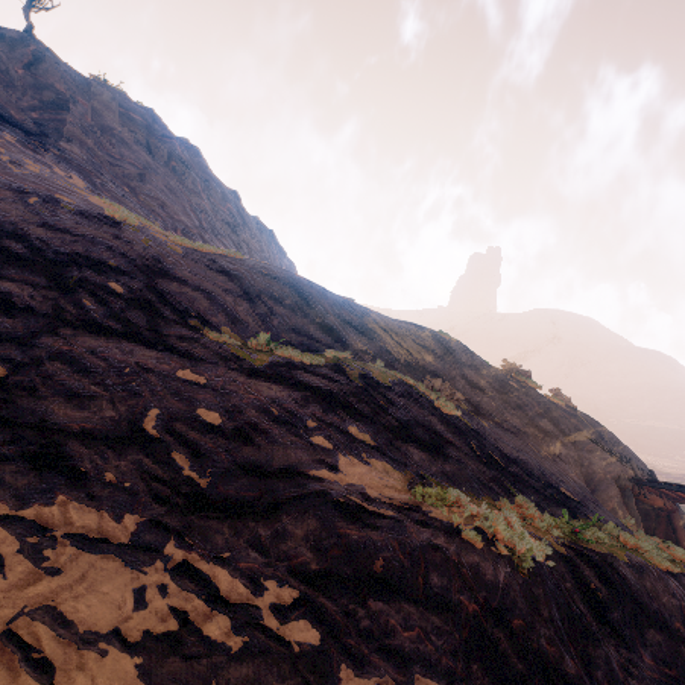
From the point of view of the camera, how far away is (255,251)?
40.4 meters

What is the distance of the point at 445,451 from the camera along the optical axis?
9.37 metres

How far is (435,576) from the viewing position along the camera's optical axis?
16.7 feet

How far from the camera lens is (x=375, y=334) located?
15173mm

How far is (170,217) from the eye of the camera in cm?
2580

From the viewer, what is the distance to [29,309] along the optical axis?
851 cm

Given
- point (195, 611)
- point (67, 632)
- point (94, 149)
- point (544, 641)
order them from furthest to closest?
point (94, 149) > point (544, 641) > point (195, 611) > point (67, 632)

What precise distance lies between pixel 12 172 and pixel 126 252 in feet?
20.1

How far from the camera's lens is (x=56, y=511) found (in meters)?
4.72

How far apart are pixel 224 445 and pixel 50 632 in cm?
335

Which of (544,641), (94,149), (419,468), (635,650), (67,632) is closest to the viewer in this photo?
(67,632)

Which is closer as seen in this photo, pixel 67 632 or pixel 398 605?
pixel 67 632

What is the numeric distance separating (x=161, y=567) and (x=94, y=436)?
242 centimetres

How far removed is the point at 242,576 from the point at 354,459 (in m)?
3.18

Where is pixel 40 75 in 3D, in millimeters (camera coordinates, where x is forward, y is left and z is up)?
(27669, 16348, 14297)

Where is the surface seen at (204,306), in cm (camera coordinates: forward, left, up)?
(1168, 329, 81)

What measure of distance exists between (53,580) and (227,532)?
172cm

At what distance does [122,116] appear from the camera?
30.9 metres

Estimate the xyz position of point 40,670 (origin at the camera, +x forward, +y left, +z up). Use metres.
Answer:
(3.12, 2.04, -2.22)

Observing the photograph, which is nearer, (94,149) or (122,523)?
(122,523)

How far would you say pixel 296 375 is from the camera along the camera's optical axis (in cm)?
937

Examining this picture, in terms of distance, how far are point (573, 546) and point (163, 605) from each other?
19.8 ft

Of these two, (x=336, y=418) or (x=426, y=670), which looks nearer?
(x=426, y=670)
